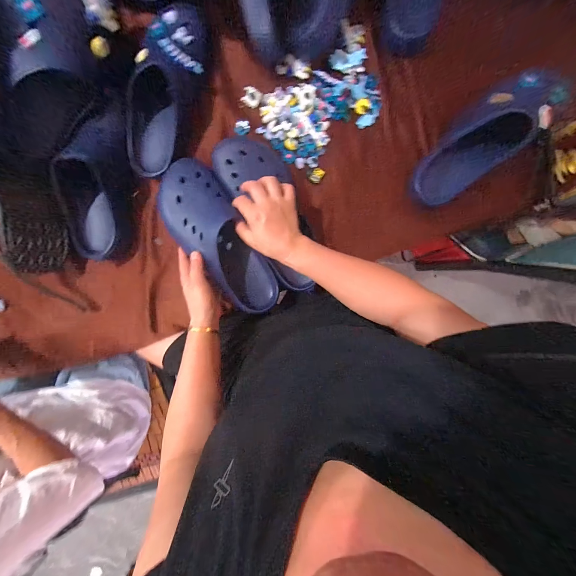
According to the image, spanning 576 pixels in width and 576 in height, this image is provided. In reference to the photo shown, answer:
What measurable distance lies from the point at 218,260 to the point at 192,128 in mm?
262

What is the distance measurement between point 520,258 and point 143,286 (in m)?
0.89

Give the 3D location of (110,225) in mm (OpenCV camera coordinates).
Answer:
(-328, -115, 478)

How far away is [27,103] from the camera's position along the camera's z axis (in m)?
0.38

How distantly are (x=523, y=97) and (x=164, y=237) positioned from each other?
0.69 m

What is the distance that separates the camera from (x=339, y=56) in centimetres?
47.2

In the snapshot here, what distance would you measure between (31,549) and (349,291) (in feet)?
1.95

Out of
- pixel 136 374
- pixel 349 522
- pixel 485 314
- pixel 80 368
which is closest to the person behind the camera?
pixel 349 522

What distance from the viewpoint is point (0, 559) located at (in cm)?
33.3

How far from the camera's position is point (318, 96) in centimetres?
47.9

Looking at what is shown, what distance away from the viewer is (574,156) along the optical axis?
556 millimetres

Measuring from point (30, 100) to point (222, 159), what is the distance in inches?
11.14

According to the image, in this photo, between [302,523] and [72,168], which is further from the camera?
[72,168]

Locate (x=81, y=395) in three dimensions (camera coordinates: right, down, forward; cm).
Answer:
(-50.2, 26.2, 62.8)

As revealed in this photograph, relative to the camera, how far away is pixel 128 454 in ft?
2.12

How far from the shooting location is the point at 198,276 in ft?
1.40

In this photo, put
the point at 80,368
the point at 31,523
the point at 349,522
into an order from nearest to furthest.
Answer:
the point at 349,522, the point at 31,523, the point at 80,368

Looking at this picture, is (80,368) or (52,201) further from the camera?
(80,368)

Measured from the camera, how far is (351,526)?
0.16 metres

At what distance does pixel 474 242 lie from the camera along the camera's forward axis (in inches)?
28.49

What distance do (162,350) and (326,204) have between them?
1.469 ft

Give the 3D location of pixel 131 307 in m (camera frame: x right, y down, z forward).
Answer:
(-0.316, 0.039, 0.523)

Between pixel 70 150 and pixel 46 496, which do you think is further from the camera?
pixel 70 150
